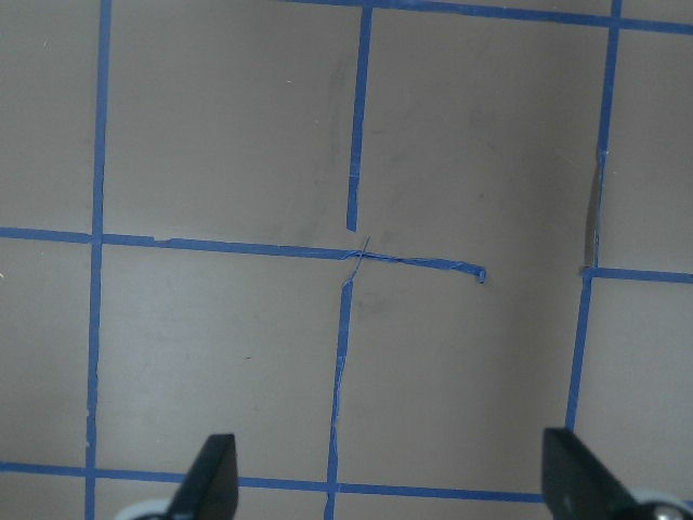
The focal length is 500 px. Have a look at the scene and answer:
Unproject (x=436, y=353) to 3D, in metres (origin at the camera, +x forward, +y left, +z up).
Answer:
(0.505, -0.084, -0.098)

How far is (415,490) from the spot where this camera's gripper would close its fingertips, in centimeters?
40.7

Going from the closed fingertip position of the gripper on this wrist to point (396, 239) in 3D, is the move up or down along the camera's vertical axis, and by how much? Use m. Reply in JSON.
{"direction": "up", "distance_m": 0.076}

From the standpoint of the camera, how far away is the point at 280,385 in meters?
0.51

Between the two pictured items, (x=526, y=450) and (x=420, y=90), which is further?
(x=526, y=450)

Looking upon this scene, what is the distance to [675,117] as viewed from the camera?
0.49m

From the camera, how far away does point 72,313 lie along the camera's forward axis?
1.617 feet

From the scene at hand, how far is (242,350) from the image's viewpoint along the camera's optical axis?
1.644 ft

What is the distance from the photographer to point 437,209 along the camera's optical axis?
19.32 inches

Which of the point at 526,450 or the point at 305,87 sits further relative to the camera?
the point at 526,450

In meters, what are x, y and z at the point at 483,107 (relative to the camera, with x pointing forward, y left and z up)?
(0.482, -0.125, 0.143)

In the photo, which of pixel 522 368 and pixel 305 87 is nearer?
pixel 305 87

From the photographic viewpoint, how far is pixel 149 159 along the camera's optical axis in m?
0.48

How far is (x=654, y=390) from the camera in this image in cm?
51.3

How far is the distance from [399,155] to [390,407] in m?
0.25

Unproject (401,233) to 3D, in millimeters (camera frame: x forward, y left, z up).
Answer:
(493, -47, 23)

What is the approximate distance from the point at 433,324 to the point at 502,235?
112 millimetres

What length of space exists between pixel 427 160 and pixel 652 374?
1.046 feet

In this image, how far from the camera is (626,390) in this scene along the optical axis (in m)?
0.51

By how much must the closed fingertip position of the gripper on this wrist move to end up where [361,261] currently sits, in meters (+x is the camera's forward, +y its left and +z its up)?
(0.335, 0.003, 0.055)

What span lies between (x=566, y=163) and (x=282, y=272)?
0.30 m

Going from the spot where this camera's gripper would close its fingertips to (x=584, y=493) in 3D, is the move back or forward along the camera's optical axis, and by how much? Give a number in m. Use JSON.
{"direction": "back", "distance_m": 0.041}

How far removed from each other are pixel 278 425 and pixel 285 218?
0.690 ft

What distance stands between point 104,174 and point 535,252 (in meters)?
0.43

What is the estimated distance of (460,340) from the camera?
1.654 ft
